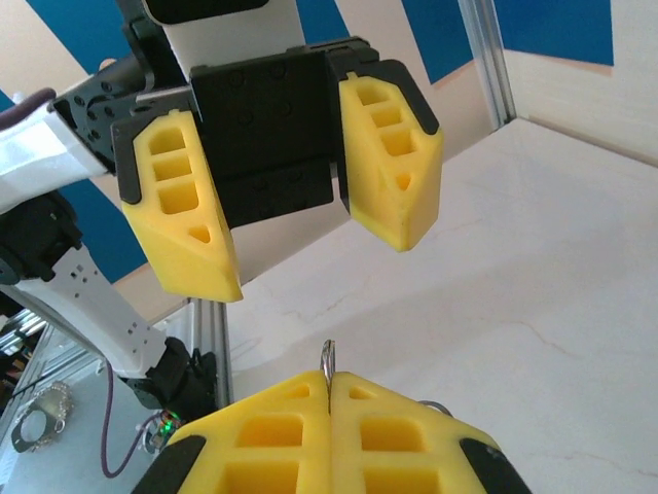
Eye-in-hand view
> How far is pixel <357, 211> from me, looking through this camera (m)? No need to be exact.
0.16m.
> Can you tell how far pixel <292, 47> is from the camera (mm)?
156mm.
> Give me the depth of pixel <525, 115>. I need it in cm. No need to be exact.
81cm.
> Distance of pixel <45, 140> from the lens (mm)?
273mm.
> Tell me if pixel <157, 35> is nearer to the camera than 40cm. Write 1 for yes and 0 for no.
1
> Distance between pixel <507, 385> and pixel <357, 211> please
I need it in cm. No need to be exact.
38cm.
